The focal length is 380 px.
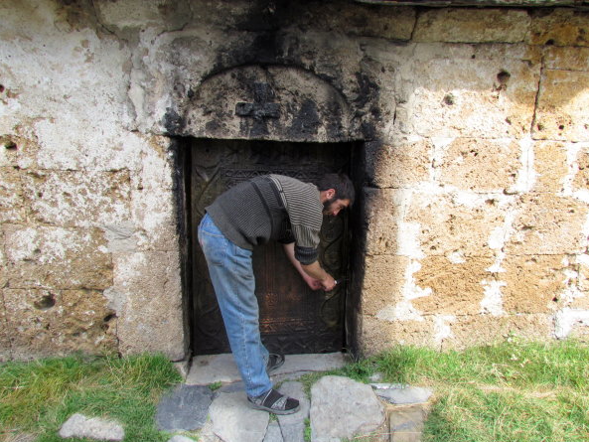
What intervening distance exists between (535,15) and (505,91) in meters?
0.48

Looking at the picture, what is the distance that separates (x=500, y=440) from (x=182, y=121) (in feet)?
8.79

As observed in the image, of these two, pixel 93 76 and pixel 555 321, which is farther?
pixel 555 321

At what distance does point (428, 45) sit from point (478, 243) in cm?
141

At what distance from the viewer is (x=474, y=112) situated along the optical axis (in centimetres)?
258

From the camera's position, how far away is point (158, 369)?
264cm

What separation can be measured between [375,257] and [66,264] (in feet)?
6.83

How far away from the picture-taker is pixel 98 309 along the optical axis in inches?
103

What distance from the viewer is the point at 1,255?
2484mm

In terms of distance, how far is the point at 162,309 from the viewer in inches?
104

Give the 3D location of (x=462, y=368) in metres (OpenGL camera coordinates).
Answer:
(1.22, -1.06, -2.79)

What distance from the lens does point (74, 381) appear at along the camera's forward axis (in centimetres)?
255

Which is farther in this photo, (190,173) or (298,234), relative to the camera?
(190,173)

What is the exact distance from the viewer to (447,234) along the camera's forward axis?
274 cm

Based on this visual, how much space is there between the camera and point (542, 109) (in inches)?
103

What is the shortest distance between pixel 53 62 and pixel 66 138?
0.45m

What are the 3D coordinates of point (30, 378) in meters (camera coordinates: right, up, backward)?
(-1.71, -1.02, -2.51)

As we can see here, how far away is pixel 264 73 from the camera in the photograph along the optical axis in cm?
242

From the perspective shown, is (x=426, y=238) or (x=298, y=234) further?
(x=426, y=238)

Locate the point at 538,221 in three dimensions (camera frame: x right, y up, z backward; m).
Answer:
(1.76, -0.01, -2.76)

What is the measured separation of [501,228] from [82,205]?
285cm
